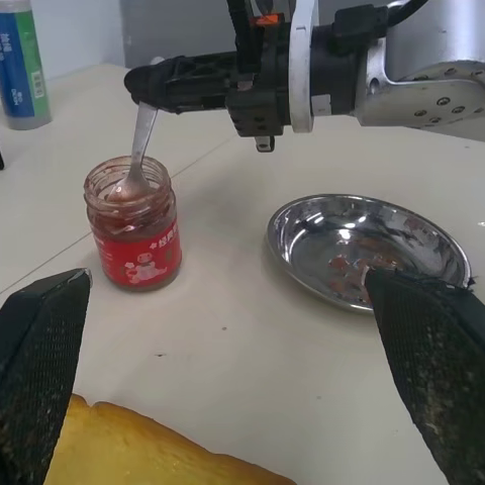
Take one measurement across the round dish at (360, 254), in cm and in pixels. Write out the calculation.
Actual span ≈ 13.7 cm
Edges: (267, 231), (469, 281)
Span in the image = √((469 − 267)² + (281 − 231)²) = 208 px
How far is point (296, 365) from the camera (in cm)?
23.2
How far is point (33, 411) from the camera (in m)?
0.07
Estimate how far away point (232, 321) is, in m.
0.26
